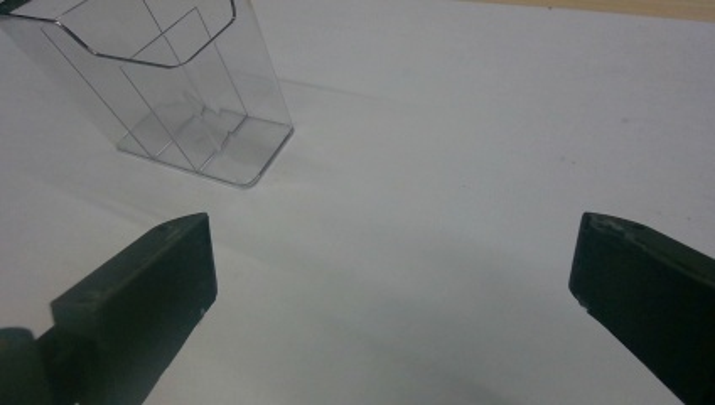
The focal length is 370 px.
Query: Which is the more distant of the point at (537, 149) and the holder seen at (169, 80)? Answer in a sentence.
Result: The point at (537, 149) is more distant.
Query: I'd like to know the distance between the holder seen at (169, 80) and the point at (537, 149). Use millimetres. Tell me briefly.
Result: approx 199 millimeters
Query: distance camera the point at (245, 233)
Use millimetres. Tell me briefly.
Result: Somewhere near 208 millimeters.
